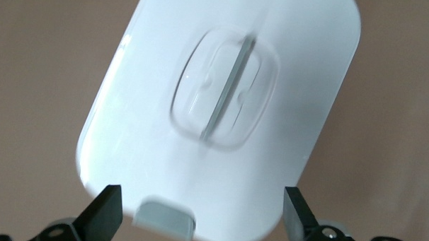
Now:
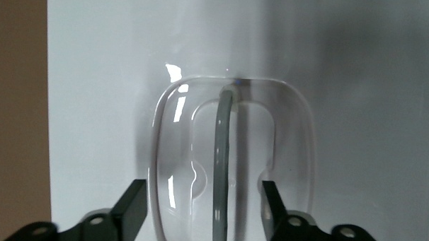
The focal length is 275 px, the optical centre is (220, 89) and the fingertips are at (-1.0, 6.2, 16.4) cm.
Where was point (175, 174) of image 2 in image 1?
[195, 73]
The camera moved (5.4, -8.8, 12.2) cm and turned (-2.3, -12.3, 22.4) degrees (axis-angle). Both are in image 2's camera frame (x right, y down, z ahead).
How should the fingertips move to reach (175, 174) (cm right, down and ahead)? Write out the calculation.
In image 1: (195, 73)
Lens distortion: small
With the camera's turn undone = (195, 73) rotated by (2.3, 12.3, -22.4) degrees = (246, 61)
Disparity in y = 61 - 174 = -113 px
Pixels from centre = 61 - 89 = -28 px
Depth = (focal length · move down - pixels from centre · move ahead) / disparity = (275 · (-8.8) - (-28) · 12.2) / (-113) = (-2420 - (-341.6)) / (-113) = -2078.4 / (-113) = 18.4 cm
Right of the camera = (x - centre x) · depth / focal length = (175 - 220) · 18.4 / 275 = -3.0 cm
Down from the camera = (y - centre y) · depth / focal length = (174 - 89) · 18.4 / 275 = 5.7 cm
From the fingertips = (right, down, depth) - fingertips = (-3.0, 5.7, 18.4) - (-1.0, 6.2, 16.4) = (-2.0, -0.5, 2.0) cm
Between the fingers? no
